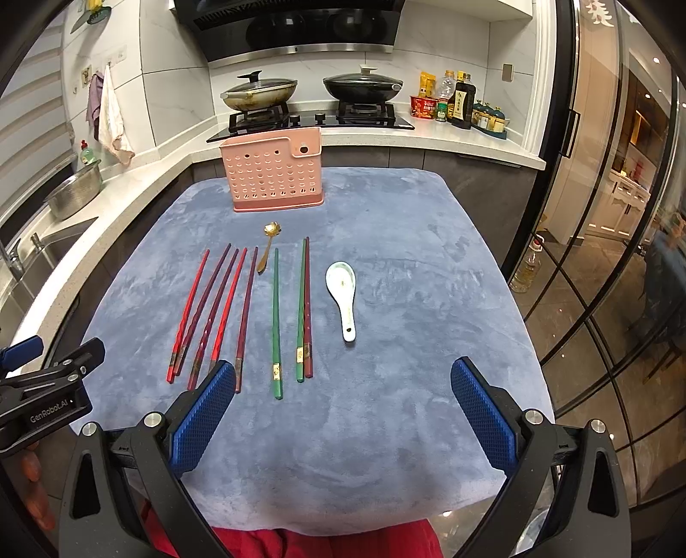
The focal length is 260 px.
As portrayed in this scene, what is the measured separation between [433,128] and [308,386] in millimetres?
1015

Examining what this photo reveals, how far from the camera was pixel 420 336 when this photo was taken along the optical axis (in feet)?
0.984

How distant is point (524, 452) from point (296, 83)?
3.939 feet

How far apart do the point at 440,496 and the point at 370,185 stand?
1.888 ft

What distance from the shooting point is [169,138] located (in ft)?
2.434

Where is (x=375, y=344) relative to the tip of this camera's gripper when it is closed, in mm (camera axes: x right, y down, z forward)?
(33, 27, 165)

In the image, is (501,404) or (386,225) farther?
(386,225)

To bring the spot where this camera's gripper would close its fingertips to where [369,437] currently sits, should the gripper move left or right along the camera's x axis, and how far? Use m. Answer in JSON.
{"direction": "right", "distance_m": 0.022}

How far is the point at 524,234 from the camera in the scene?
1.028 meters

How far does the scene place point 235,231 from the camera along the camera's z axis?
0.451m

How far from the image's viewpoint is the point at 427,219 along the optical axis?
0.470 m

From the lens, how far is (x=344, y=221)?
18.19 inches

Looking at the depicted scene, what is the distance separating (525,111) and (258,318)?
126.4 cm

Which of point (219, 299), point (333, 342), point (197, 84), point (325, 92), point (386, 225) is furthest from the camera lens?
point (325, 92)

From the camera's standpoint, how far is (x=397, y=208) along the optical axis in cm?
49.4

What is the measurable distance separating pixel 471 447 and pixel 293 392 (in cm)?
19.0

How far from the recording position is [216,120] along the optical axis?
3.554 feet

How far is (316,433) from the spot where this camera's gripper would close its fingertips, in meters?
0.143

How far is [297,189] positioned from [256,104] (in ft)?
2.153

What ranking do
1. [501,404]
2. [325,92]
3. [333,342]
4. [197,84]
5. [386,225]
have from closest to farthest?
[501,404]
[333,342]
[386,225]
[197,84]
[325,92]

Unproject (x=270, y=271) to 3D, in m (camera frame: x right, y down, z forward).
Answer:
(-0.109, -0.026, 0.377)

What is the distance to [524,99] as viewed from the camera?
0.724 meters

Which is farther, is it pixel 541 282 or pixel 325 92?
pixel 541 282

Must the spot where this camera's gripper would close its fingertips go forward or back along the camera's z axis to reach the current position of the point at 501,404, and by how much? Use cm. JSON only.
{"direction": "back", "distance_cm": 5.5}

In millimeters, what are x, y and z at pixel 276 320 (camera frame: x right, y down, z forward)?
(-83, 39, 314)

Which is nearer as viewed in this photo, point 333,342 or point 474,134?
point 333,342

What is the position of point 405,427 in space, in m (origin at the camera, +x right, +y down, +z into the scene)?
(0.058, 0.134, 0.227)
